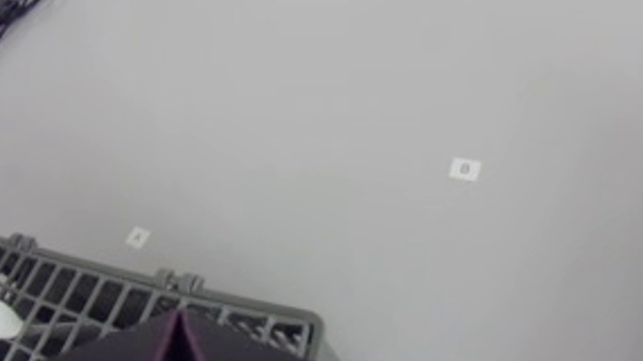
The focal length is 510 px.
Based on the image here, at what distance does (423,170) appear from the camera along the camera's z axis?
31.7cm

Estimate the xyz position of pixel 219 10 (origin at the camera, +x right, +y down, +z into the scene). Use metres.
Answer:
(-0.102, -0.182, 0.518)

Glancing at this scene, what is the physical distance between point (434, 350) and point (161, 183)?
24.4cm

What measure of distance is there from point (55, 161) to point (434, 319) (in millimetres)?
387

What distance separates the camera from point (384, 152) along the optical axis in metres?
0.335

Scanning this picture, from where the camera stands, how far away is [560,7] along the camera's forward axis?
36.0 cm

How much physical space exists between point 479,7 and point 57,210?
0.400m

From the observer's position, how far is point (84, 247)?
370 mm

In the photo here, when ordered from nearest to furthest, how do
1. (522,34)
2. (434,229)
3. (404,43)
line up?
(434,229) < (522,34) < (404,43)

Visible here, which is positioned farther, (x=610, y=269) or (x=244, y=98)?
(x=244, y=98)

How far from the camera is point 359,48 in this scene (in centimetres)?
40.5

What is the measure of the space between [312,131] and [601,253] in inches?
8.37

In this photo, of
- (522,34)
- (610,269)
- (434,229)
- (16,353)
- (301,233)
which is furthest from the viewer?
(522,34)

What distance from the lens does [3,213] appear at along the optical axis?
0.436 metres

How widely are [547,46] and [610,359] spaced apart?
221 millimetres

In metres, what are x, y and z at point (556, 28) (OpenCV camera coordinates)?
(0.184, -0.111, 0.350)

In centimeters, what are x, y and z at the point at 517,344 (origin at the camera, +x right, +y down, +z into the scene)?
(10.3, 7.9, 23.7)

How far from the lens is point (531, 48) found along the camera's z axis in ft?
1.137

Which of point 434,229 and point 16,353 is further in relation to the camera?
point 434,229

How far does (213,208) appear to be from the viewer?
35.2 centimetres

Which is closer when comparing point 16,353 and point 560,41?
point 16,353

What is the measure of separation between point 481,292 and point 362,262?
0.236ft

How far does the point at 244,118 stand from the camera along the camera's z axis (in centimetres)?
39.9
